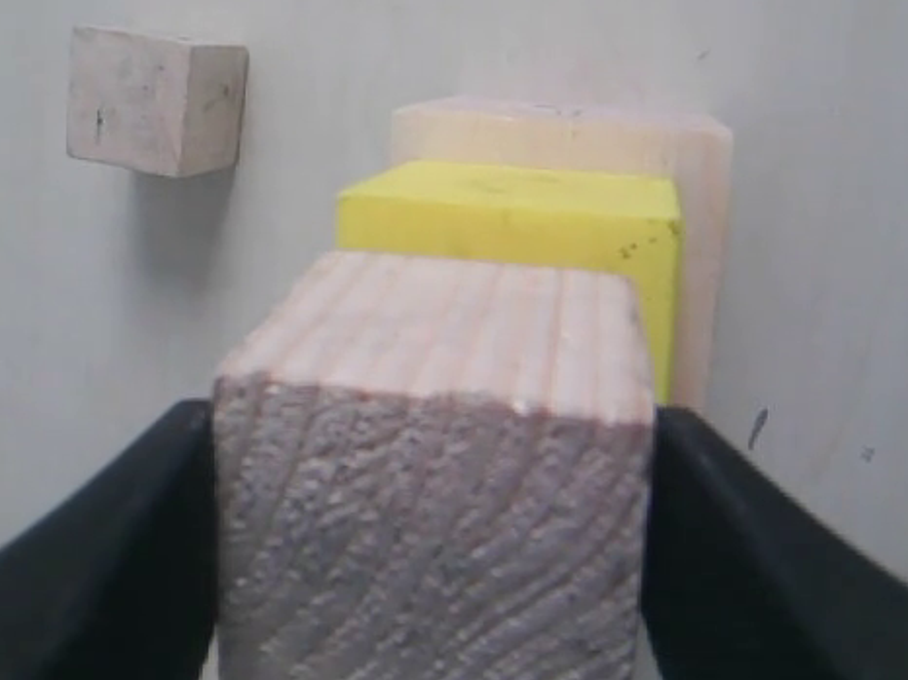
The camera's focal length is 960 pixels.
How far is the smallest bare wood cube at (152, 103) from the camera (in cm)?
29.1
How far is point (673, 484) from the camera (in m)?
0.100
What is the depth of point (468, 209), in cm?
16.3
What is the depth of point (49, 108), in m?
0.333
